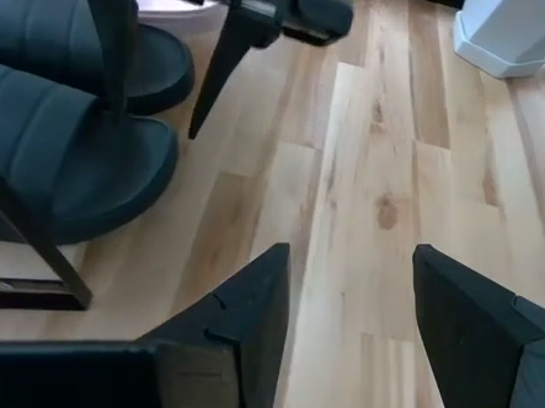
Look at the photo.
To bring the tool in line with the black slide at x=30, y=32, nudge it left.
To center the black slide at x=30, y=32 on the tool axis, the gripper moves 19.6 cm left and 6.7 cm up.
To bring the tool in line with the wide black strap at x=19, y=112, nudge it left.
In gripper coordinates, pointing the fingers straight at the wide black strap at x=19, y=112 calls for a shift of 17.6 cm left and 2.4 cm up.
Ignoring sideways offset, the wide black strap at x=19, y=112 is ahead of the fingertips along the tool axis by 12.0 cm.
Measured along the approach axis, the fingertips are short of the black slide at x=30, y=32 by 17.4 cm.
